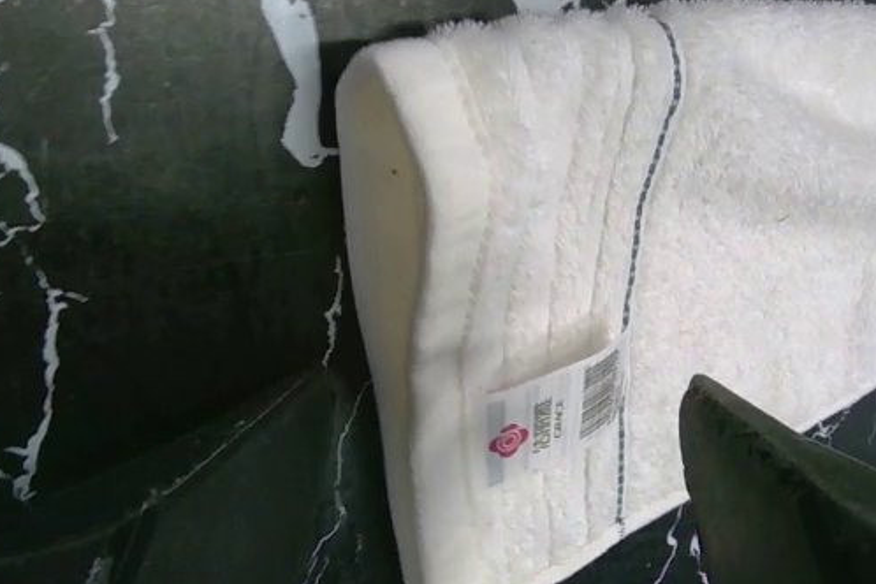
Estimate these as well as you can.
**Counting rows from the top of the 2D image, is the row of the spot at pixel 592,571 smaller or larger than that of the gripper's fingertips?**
Larger.

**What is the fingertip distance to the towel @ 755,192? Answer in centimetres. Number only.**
9.5

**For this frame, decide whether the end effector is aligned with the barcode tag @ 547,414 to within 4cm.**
Yep.

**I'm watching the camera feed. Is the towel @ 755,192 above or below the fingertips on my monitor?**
Above.

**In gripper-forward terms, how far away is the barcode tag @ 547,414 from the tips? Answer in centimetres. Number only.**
0.8

